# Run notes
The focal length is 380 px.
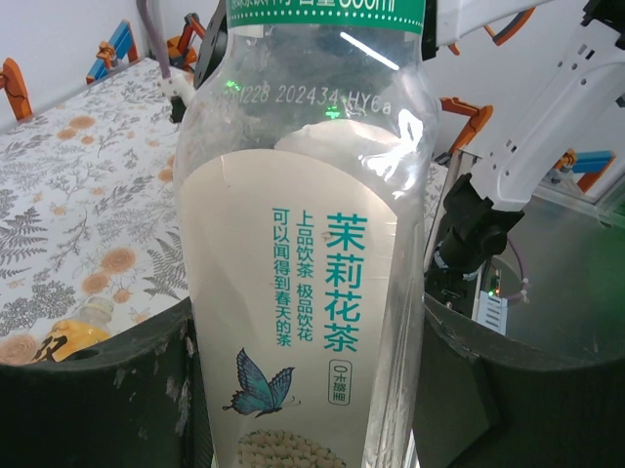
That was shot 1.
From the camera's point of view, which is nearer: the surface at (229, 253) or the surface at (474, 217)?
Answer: That would be the surface at (229, 253).
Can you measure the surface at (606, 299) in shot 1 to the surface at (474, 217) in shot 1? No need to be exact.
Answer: About 30 centimeters, straight-line.
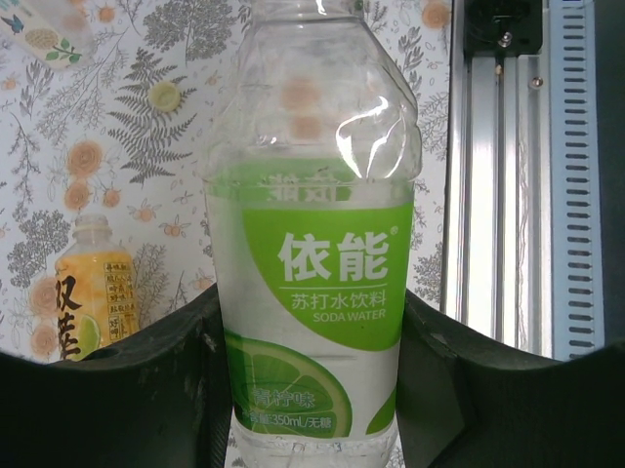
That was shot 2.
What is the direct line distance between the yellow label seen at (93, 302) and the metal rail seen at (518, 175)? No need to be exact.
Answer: roughly 39 centimeters
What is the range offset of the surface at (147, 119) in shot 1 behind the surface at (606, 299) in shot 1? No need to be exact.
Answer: I'd say 13 centimeters.
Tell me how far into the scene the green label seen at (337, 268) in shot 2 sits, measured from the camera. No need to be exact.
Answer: I'd say 9 centimeters.
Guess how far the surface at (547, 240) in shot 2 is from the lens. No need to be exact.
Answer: I'd estimate 33 centimeters.
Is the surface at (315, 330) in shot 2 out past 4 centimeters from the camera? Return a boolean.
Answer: true
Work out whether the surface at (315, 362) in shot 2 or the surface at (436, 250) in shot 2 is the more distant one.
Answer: The surface at (436, 250) in shot 2 is further away.
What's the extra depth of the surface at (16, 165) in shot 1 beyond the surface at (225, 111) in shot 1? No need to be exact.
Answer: Around 51 centimeters deeper.
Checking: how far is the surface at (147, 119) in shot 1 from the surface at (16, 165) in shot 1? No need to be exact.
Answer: It's about 22 centimeters.
